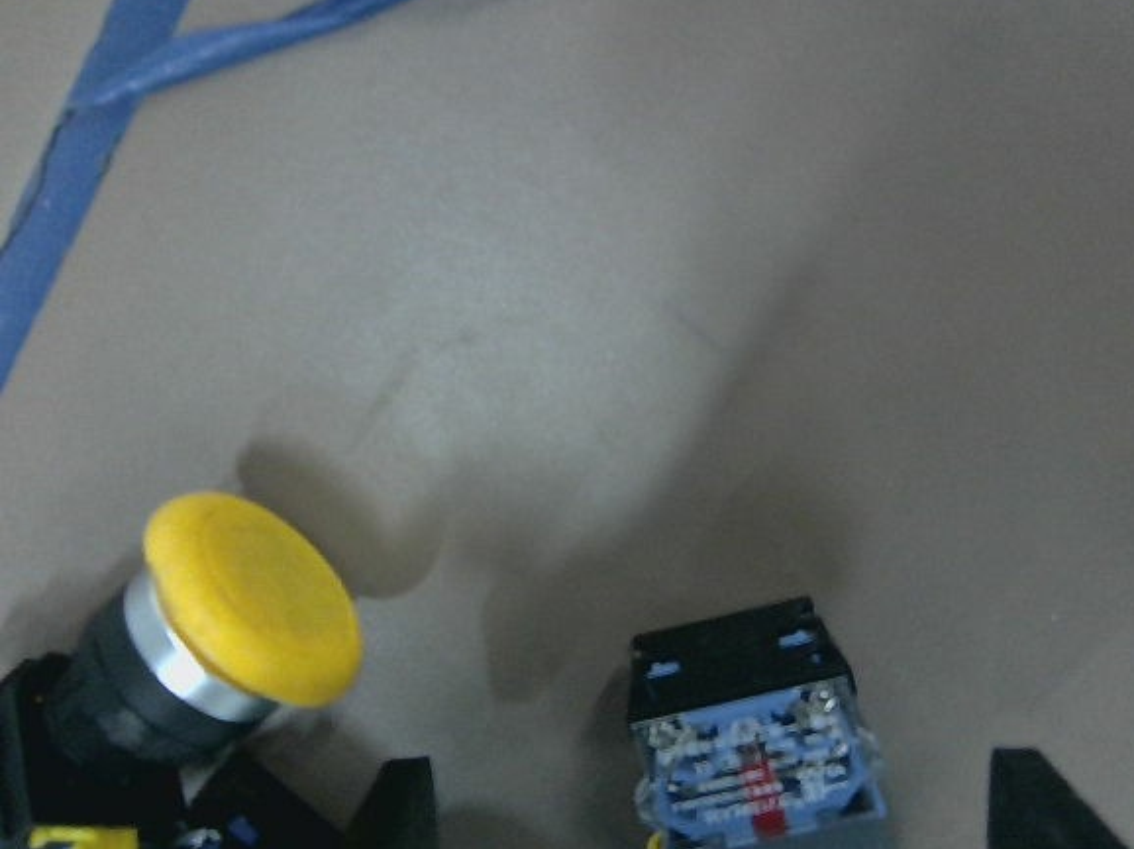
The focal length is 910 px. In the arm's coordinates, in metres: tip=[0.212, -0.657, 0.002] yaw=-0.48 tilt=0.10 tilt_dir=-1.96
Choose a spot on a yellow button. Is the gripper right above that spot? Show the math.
Yellow button: at (256, 600)
Spot straight below the gripper: (703, 774)
Offset right in the picture ≈ -0.066 m
Offset up in the picture ≈ 0.042 m
Picture right, in the arm's axes = (cos(yaw), sin(yaw)) = (cos(-0.48), sin(-0.48)) = (0.887, -0.462)
Picture up, in the arm's axes = (-sin(yaw), cos(yaw)) = (0.462, 0.887)
Move = offset right × picture right + offset up × picture up = -0.066 × (0.887, -0.462) + 0.042 × (0.462, 0.887) = (-0.039, 0.068) m
Target = tip + move = (0.212, -0.657) + (-0.039, 0.068) = (0.173, -0.589) m
Distance to move = √((-0.039)² + 0.068²) = 0.078 m
Lined up (within 0.02 m)? 0.078 ≥ 0.02, so no
